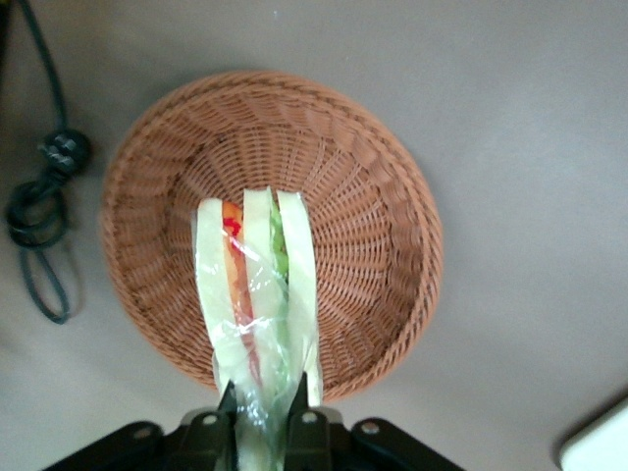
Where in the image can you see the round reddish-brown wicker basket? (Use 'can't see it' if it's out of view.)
374,195
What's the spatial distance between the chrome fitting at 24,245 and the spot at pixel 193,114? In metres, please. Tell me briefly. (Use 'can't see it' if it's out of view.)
can't see it
